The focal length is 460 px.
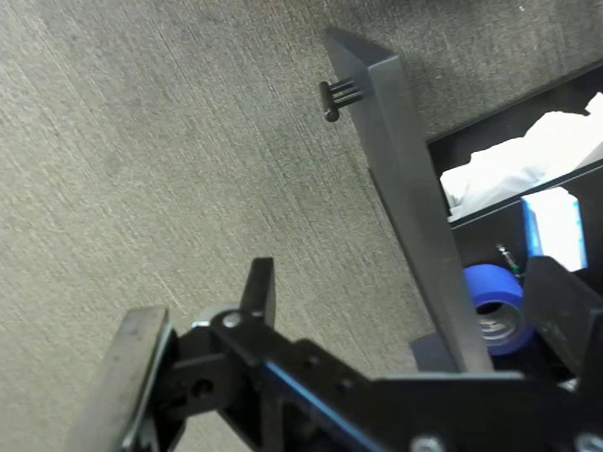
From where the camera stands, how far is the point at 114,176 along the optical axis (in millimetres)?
1142

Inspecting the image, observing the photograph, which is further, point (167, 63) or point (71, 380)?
point (71, 380)

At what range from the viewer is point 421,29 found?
964mm

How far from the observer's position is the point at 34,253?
4.044ft

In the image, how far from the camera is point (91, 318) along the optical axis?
1.32 meters

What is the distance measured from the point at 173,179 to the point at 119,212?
0.17 metres

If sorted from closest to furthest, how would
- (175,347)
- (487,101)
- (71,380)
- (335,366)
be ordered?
1. (335,366)
2. (175,347)
3. (487,101)
4. (71,380)

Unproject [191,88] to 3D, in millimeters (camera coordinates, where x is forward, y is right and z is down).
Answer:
(1050, -248, -311)

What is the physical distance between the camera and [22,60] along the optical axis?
1.03 meters

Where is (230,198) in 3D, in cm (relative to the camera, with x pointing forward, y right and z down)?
(116.4, -17.7, -6.9)

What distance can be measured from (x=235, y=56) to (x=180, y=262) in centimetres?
55.2

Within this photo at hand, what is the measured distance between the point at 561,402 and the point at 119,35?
111.4 cm

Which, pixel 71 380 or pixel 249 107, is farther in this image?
pixel 71 380

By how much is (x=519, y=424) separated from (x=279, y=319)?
4.135 feet

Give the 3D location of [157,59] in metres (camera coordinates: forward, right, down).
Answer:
(1.025, -0.315, -0.366)

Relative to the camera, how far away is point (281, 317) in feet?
4.31

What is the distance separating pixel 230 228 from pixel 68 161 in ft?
1.35

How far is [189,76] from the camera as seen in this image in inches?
40.91

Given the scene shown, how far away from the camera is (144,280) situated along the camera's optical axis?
4.164 feet

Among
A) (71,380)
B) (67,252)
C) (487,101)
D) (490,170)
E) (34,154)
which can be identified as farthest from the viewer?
(71,380)

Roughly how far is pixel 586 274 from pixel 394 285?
0.63 meters

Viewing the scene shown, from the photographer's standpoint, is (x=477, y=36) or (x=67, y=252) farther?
(x=67, y=252)

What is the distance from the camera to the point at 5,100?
106.7 centimetres
